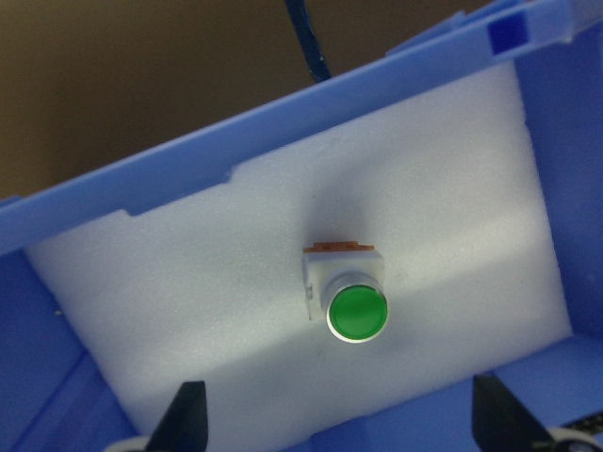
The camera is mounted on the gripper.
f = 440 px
I'd like to know the width of the button at <356, 311>. Around 2.8 cm
Identify whichever of the blue bin at <236, 151> and the button at <356, 311> lies farther from the camera. The button
I'd like to know the distance between the button at <356, 311> and the blue bin at <236, 151>. Around 11.6 cm
